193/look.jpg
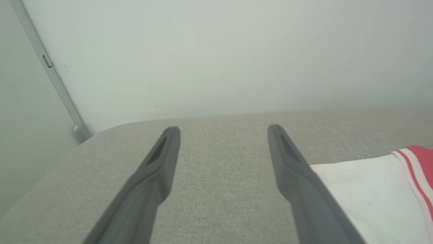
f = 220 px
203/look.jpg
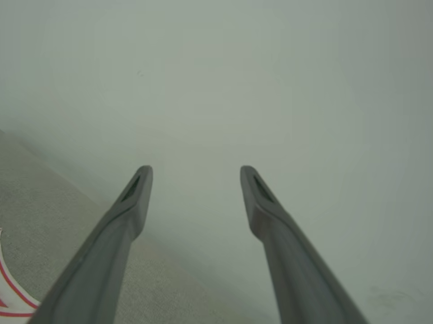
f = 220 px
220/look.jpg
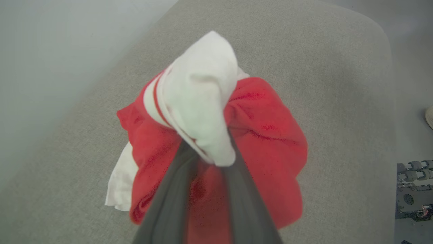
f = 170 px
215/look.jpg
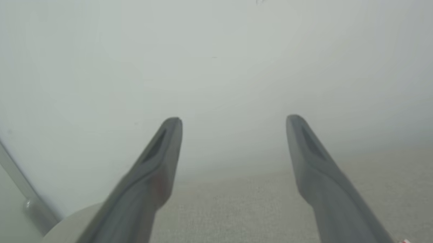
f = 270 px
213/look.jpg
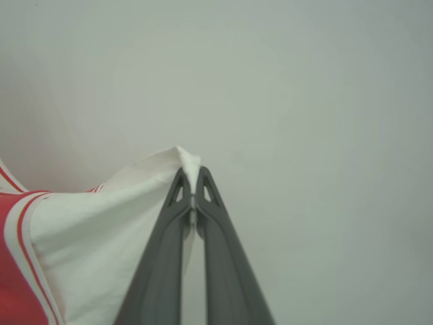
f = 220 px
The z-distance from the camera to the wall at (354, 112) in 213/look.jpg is 31 centimetres.
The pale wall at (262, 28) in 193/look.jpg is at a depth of 51 centimetres.
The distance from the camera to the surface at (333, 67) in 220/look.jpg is 29 centimetres.
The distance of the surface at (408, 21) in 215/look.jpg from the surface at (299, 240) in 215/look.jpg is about 46 centimetres.
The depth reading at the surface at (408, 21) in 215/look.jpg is 46 centimetres.
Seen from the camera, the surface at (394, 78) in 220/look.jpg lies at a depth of 28 centimetres.
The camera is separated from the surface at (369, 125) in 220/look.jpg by 24 centimetres.
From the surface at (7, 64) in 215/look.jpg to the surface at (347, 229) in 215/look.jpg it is 71 centimetres.
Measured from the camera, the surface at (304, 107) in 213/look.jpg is 31 centimetres away.
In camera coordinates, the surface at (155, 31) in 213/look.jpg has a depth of 28 centimetres.
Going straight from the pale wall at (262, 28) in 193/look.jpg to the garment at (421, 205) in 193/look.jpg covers 45 centimetres.
